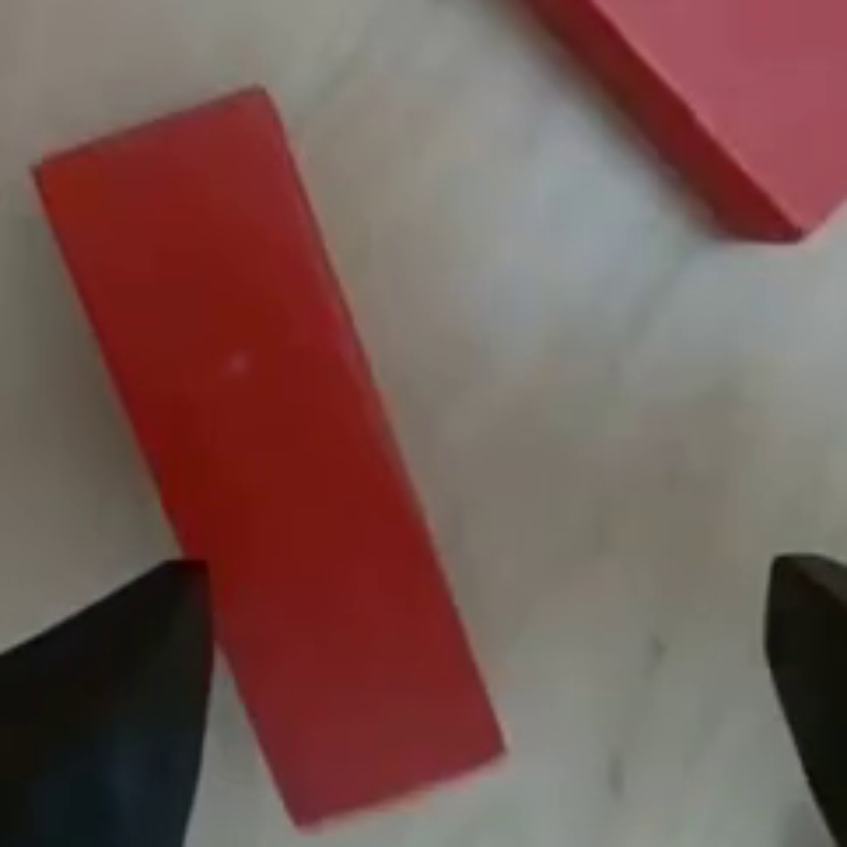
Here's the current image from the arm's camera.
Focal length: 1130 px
**Question:** how long is the red block actually, not in the image
Answer in cm.
**Answer:** 7

